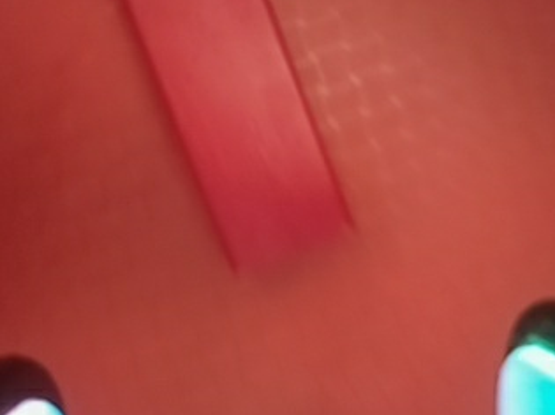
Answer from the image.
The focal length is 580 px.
Query: At what distance from the camera does the surface at (446, 338) appear (centimetres)?
Result: Close to 16.3 cm.
Query: At what distance from the camera does the surface at (83, 13) appear (centimetres)?
Result: Close to 13.5 cm.
Query: At what distance from the camera does the surface at (208, 400) appear (centimetres)?
Result: Close to 15.7 cm.
Query: At what distance from the camera does the surface at (136, 400) appear (centimetres)?
Result: Close to 15.4 cm.
Query: At what distance from the camera does the surface at (421, 125) appear (centimetres)?
Result: Close to 15.0 cm.
Query: At what distance from the camera does the surface at (23, 247) appear (centimetres)?
Result: Close to 14.2 cm.
Query: From where this photo was taken, how far away is the surface at (60, 345) (centimetres)?
Result: That's 14.8 cm.
Query: Report the point-to-point distance between the surface at (208, 400) and the surface at (60, 345). Give it in centimetres.
Result: Roughly 4.1 cm.
